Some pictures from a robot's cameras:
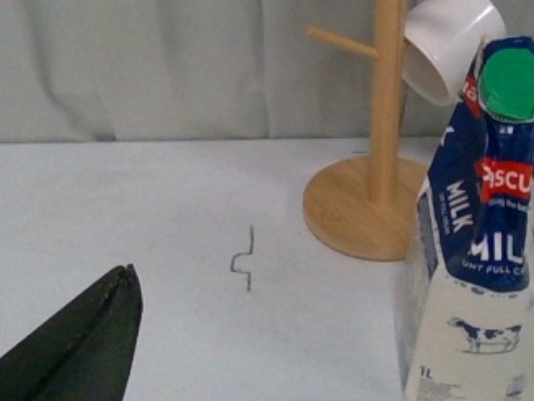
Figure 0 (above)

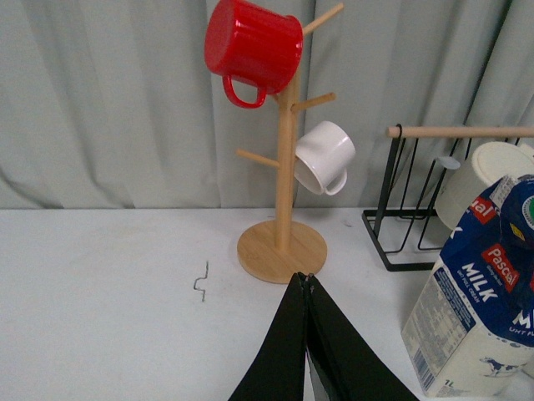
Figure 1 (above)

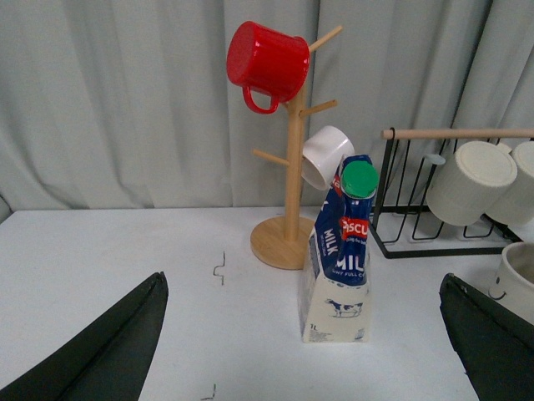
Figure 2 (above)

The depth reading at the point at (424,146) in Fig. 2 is 53 centimetres.
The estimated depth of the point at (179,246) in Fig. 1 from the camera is 49 centimetres.
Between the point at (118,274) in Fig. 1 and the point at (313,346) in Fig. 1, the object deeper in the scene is the point at (118,274) in Fig. 1.
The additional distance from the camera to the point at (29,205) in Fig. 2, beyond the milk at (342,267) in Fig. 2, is 32 centimetres.
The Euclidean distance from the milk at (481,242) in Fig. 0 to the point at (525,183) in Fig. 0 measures 3 centimetres.
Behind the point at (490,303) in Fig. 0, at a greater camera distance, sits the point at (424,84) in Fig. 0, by 17 centimetres.
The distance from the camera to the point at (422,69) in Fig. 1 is 43 centimetres.
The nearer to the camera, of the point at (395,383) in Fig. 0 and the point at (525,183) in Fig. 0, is the point at (525,183) in Fig. 0.
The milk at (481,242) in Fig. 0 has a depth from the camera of 29 centimetres.
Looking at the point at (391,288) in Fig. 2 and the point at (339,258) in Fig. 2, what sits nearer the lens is the point at (339,258) in Fig. 2.
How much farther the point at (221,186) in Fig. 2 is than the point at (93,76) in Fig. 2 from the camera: 12 centimetres.
